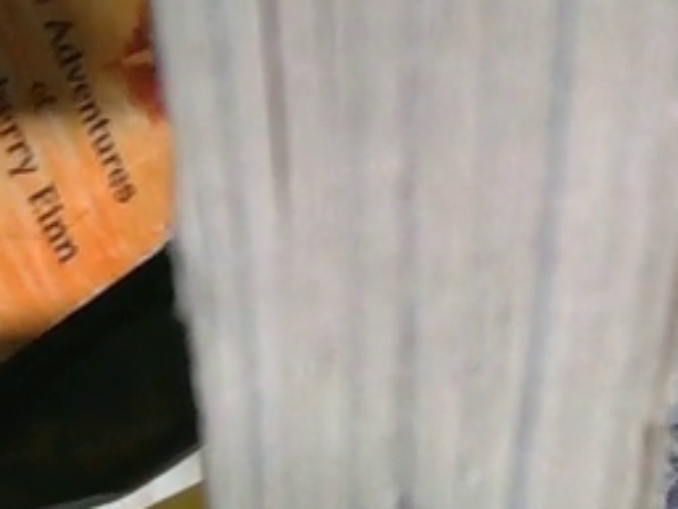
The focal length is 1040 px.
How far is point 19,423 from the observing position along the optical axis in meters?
0.266

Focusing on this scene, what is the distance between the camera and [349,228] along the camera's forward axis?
5.0 cm

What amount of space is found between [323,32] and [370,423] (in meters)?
0.020

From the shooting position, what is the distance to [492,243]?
49mm

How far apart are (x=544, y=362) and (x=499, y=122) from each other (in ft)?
0.041

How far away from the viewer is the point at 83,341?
0.288m

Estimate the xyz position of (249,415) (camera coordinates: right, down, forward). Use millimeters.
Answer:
(-4, 8, 52)

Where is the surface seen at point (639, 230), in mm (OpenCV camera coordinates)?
(14, -1, 49)

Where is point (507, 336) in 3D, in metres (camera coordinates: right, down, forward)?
(0.008, 0.004, 0.051)

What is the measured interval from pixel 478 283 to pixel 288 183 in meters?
0.010

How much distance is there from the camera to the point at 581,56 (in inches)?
1.80

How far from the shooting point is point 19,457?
10.06 inches

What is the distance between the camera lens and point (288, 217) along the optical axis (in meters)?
0.049

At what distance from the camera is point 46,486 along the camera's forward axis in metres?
0.245

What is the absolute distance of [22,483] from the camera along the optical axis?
24.6 cm
